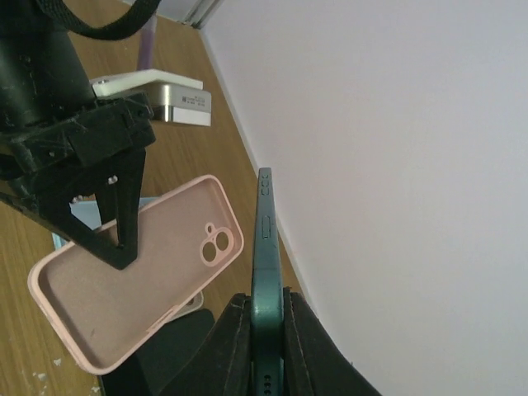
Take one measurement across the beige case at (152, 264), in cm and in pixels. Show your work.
Actual size ≈ 15.1 cm
Opposite edges: (54, 329), (233, 212)
Apparent size = √((233 − 54)² + (329 − 212)²) = 214 px
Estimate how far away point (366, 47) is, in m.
0.491
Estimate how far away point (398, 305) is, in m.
0.503
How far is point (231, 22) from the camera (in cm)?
66.2
